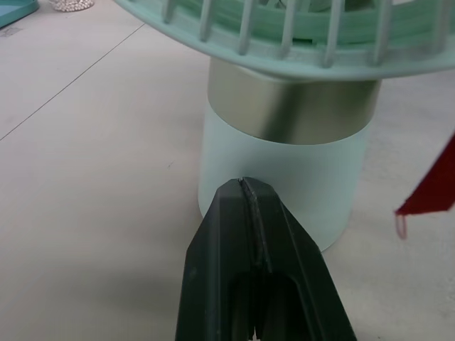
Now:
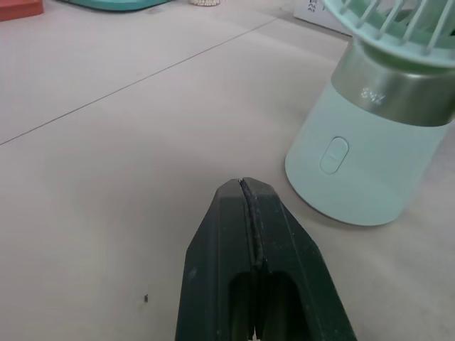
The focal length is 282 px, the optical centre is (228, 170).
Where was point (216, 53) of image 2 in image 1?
[106, 66]
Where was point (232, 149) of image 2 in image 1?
[161, 187]
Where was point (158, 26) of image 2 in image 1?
[20, 50]
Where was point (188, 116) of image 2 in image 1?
[92, 160]
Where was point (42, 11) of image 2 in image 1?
out of view
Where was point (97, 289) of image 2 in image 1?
out of view
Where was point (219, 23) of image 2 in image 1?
[99, 27]
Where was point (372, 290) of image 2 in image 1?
[391, 318]
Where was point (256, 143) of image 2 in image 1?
[188, 168]
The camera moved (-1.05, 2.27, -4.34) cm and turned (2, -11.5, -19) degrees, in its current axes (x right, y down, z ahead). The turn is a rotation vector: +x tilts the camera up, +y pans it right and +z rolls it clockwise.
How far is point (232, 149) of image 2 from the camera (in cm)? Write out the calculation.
In image 1: (161, 187)
Lens distortion: small
With the camera's turn undone = (161, 187) rotated by (-2, 11.5, 19) degrees = (214, 183)
Parallax in y = 183 - 149 = 34 px
Pixels from centre = 183 - 170 = 13 px
Depth = (focal length · move down - pixels from centre · move ahead) / parallax = (282 · 2.27 - 13 · (-4.34)) / 34 = (640.14 - (-56.42)) / 34 = 696.56 / 34 = 20.5 cm
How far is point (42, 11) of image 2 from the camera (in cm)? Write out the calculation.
In image 1: out of view, so can't triangulate
Estimated depth ≈ 36.0 cm
